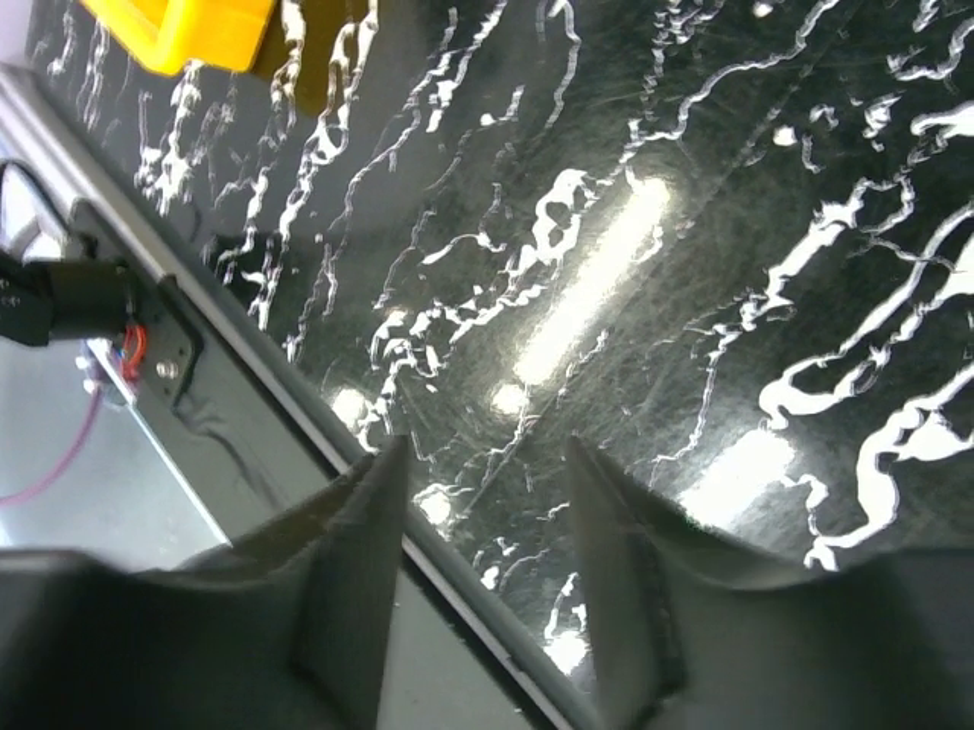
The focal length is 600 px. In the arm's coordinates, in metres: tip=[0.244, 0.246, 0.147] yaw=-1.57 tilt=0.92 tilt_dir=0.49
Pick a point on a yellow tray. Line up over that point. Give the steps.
Yellow tray: at (168, 34)
Going straight down, the gripper lands at: (652, 390)
Offset right in the picture: about -0.244 m
Offset up in the picture: about 0.189 m
Picture right, in the arm's axes = (cos(yaw), sin(yaw)) = (cos(-1.57), sin(-1.57)) = (0.001, -1.000)
Picture up, in the arm's axes = (-sin(yaw), cos(yaw)) = (1.000, 0.001)
Move = offset right * picture right + offset up * picture up = -0.244 * (0.001, -1.000) + 0.189 * (1.000, 0.001) = (0.189, 0.244) m
New position = tip + move = (0.244, 0.246) + (0.189, 0.244) = (0.433, 0.490) m
Length of the move = sqrt(0.189^2 + 0.244^2) = 0.309 m
Lined up already (within 0.02 m)? 0.309 >= 0.02, so no
